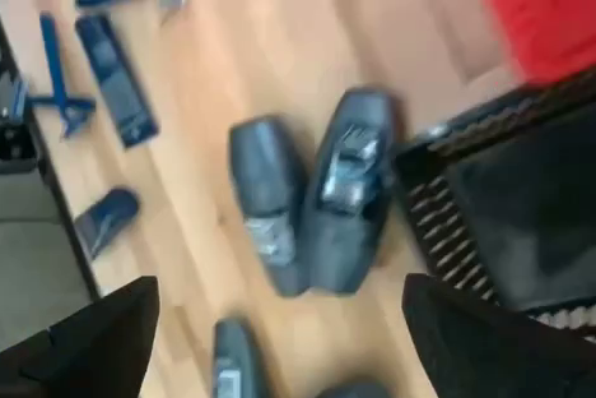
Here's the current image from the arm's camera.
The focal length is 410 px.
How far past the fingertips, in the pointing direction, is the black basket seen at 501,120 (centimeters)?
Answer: 7.3 centimeters
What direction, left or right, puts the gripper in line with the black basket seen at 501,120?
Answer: Right
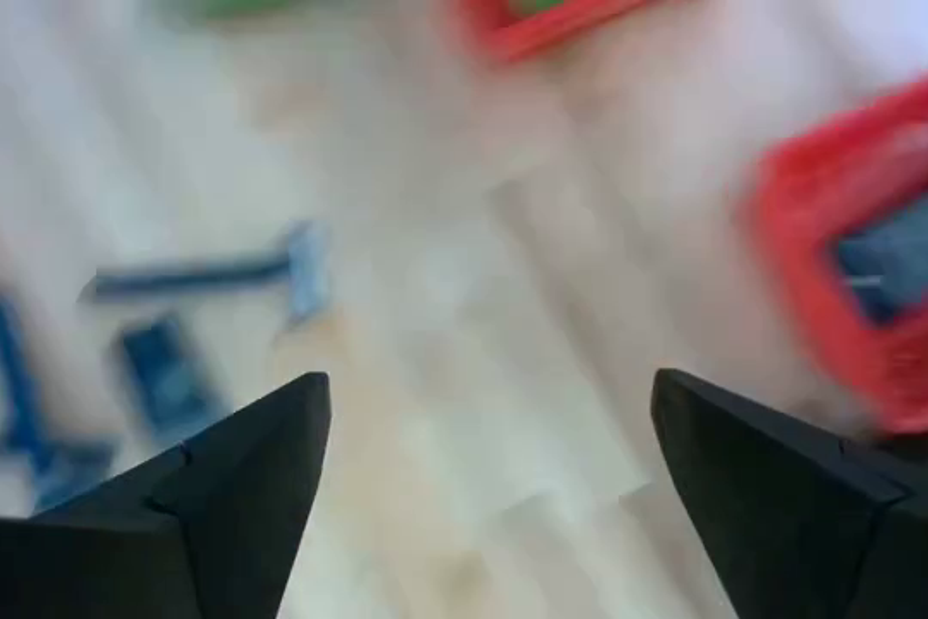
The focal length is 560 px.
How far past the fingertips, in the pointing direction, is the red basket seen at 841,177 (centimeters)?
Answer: 15.8 centimeters
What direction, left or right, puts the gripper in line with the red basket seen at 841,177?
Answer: Right
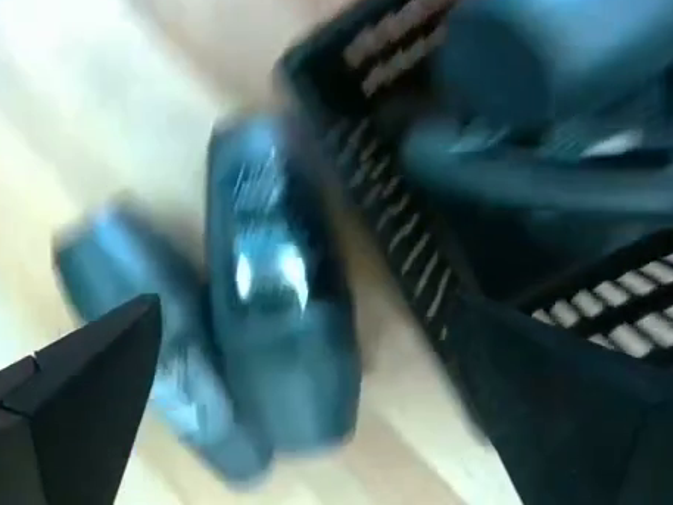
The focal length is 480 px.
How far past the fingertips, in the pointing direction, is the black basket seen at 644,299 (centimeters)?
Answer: 3.2 centimeters
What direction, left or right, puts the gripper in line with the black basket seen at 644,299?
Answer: Right
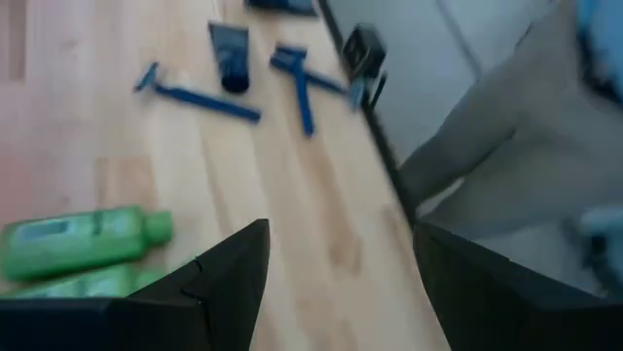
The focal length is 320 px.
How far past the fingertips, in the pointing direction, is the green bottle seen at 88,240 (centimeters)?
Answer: 8.0 centimeters
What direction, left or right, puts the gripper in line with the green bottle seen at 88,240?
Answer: Left
